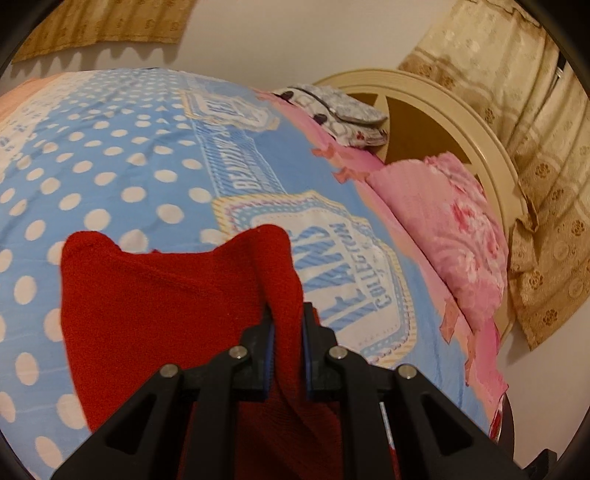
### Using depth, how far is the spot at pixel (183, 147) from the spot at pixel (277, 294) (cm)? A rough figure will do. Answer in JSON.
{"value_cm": 33}

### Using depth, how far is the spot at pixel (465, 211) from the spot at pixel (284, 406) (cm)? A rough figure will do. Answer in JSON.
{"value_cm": 72}

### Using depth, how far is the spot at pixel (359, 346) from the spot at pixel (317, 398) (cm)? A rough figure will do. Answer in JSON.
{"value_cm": 21}

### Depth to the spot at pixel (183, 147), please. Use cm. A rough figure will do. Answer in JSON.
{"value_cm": 31}

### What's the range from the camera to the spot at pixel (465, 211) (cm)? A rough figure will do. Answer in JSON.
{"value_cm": 52}

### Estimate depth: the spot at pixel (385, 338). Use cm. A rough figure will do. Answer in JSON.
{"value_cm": 27}

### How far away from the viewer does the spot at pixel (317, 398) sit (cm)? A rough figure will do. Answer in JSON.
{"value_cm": 6}

